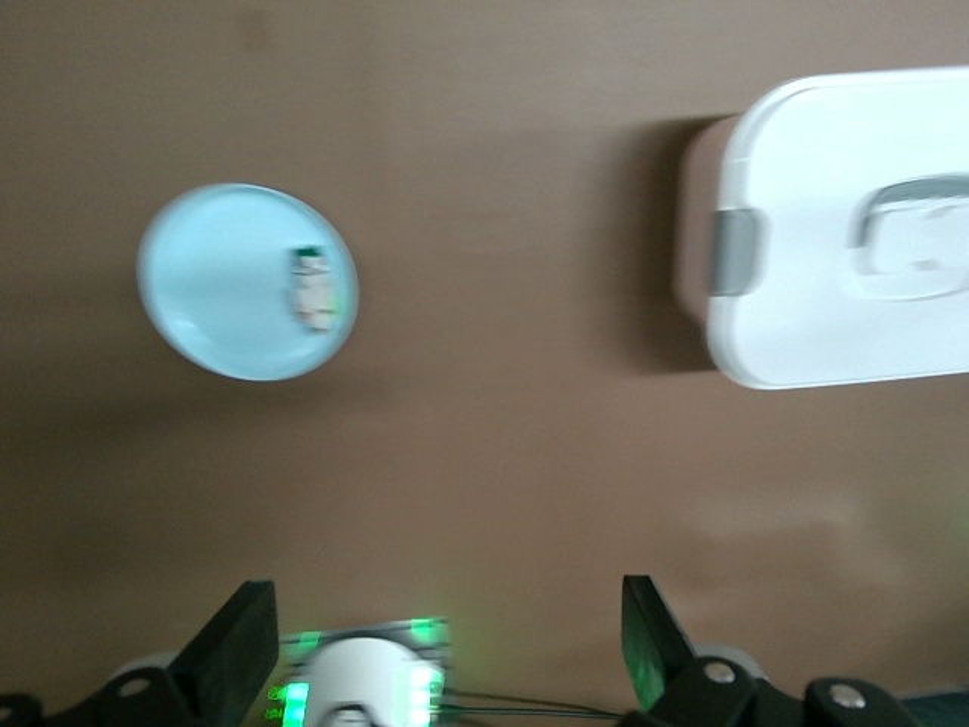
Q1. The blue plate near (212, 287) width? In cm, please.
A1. 19.9 cm.

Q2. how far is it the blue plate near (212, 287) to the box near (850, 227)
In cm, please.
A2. 54.5 cm.

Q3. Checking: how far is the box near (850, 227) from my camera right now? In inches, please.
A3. 17.4 in.

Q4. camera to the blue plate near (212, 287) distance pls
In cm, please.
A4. 54.8 cm.

